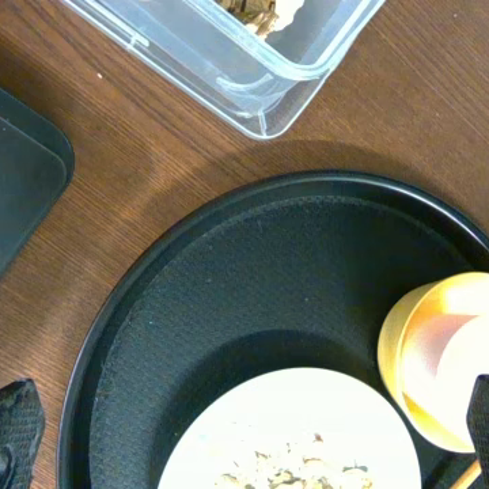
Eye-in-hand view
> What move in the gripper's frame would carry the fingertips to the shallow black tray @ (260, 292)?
right by 0.1 cm, down by 9.3 cm, forward by 19.1 cm
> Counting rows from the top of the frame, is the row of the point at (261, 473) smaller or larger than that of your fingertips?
larger
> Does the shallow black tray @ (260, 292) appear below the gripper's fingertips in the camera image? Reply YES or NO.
NO
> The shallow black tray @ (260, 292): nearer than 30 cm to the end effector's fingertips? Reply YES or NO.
YES
